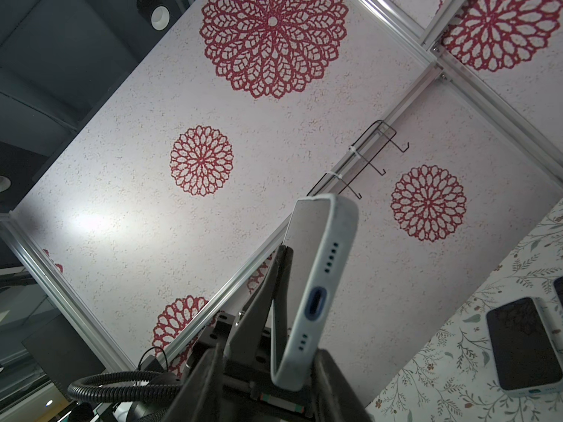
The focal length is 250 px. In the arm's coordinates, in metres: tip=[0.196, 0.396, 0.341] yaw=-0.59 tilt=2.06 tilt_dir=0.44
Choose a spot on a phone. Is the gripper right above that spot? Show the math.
Phone: pixel (313, 283)
Where the gripper would land: (277, 377)
Error right in the picture ≈ 0.030 m
Error up in the picture ≈ -0.016 m (measured parallel to the ground, though from here the point appears above the landing spot)
Picture right, in the arm's axes = (cos(yaw), sin(yaw)) = (cos(-0.59), sin(-0.59)) = (0.831, -0.556)
Picture up, in the arm's axes = (-sin(yaw), cos(yaw)) = (0.556, 0.831)
Move = error right × picture right + error up × picture up = 0.030 × (0.831, -0.556) + (-0.016) × (0.556, 0.831) = (0.016, -0.030) m
Goal = tip + move = (0.196, 0.396) + (0.016, -0.030) = (0.212, 0.366) m
Distance to move = √(0.016² + (-0.030)²) = 0.034 m
Lined up (within 0.02 m)? 0.034 ≥ 0.02, so no
